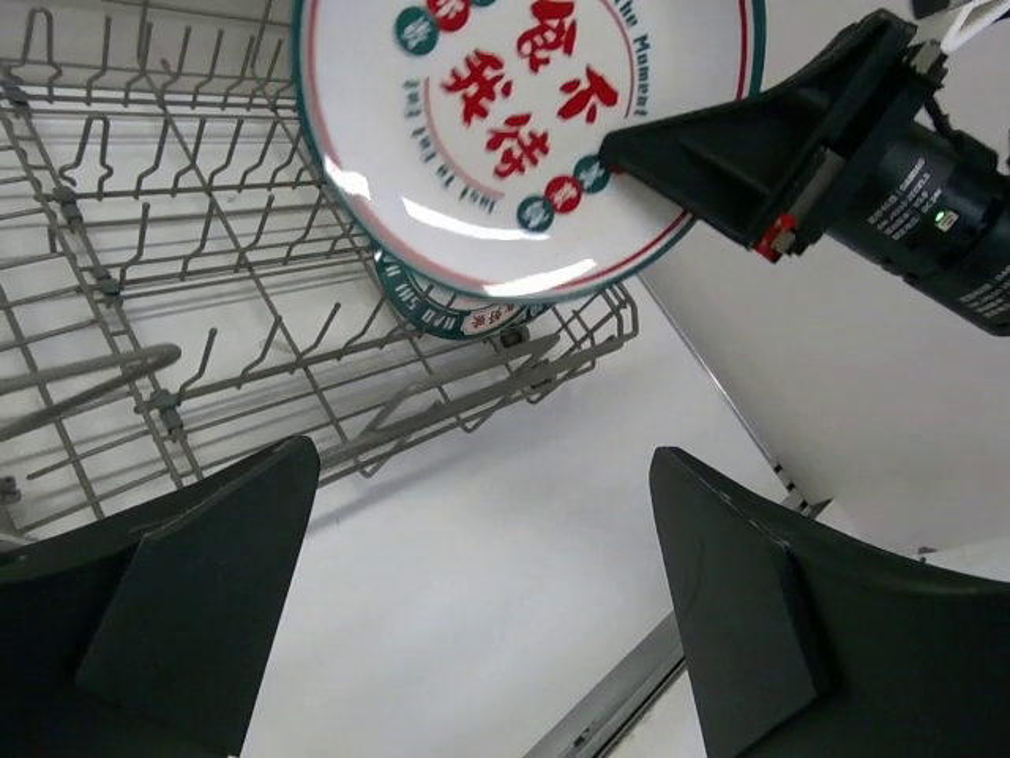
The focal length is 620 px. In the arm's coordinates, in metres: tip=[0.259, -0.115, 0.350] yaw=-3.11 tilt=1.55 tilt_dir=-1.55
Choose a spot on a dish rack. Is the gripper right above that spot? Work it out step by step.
Dish rack: at (198, 315)
Where the gripper would land: (221, 698)
Gap right in the picture ≈ -0.096 m
Gap up in the picture ≈ 0.269 m
Picture right, in the arm's axes = (cos(yaw), sin(yaw)) = (cos(-3.11), sin(-3.11)) = (-1.000, -0.032)
Picture up, in the arm's axes = (-sin(yaw), cos(yaw)) = (0.032, -1.000)
Move = gap right · picture right + gap up · picture up = -0.096 · (-1.000, -0.032) + 0.269 · (0.032, -1.000) = (0.105, -0.266) m
Target = tip + move = (0.259, -0.115) + (0.105, -0.266) = (0.364, -0.381) m
Length of the move = √(0.105² + (-0.266)²) = 0.286 m
Lined up (within 0.02 m)? 0.286 ≥ 0.02, so no
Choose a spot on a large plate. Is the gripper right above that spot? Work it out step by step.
Large plate: at (458, 117)
Where the gripper would land: (221, 698)
Gap right in the picture ≈ -0.006 m (measured parallel to the ground, though from here the point appears right of the landing spot)
Gap up in the picture ≈ 0.181 m
Picture right, in the arm's axes = (cos(yaw), sin(yaw)) = (cos(-3.11), sin(-3.11)) = (-1.000, -0.032)
Picture up, in the arm's axes = (-sin(yaw), cos(yaw)) = (0.032, -1.000)
Move = gap right · picture right + gap up · picture up = -0.006 · (-1.000, -0.032) + 0.181 · (0.032, -1.000) = (0.012, -0.181) m
Target = tip + move = (0.259, -0.115) + (0.012, -0.181) = (0.271, -0.296) m
Length of the move = √(0.012² + (-0.181)²) = 0.181 m
Lined up (within 0.02 m)? 0.181 ≥ 0.02, so no
